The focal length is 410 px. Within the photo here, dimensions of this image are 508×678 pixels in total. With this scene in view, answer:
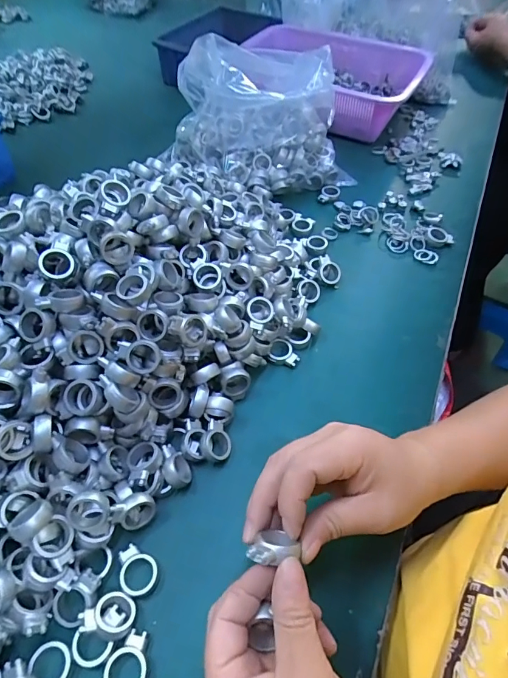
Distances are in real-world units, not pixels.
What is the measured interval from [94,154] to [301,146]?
0.37 metres

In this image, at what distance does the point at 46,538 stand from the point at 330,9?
0.87 m

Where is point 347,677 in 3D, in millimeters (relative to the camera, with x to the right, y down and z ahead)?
(59, 214, 258)

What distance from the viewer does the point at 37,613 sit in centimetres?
25.2

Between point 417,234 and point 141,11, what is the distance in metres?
0.84

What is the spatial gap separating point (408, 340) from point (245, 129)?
14.10 inches

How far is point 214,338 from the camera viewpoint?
0.36m

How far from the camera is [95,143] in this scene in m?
0.70

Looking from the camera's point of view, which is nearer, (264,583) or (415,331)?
(264,583)

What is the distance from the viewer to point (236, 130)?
21.63 inches

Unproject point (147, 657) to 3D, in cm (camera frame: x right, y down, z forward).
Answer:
(-6.7, 20.1, 25.7)

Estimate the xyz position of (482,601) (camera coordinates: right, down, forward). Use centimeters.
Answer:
(11.3, 13.0, 20.2)

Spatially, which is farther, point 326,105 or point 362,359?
point 326,105

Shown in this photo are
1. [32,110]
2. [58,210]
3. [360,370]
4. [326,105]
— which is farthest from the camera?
[32,110]

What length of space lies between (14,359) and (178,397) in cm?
12.2

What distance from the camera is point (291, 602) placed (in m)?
0.21

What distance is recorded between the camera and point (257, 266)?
0.39 m

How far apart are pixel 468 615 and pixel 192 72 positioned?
21.01 inches

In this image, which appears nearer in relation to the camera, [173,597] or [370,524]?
[370,524]

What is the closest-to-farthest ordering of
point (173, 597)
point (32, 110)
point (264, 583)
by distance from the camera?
point (264, 583), point (173, 597), point (32, 110)

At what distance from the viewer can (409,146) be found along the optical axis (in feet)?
2.02

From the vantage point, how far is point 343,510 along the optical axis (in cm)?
24.2

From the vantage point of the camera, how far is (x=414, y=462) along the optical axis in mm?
250
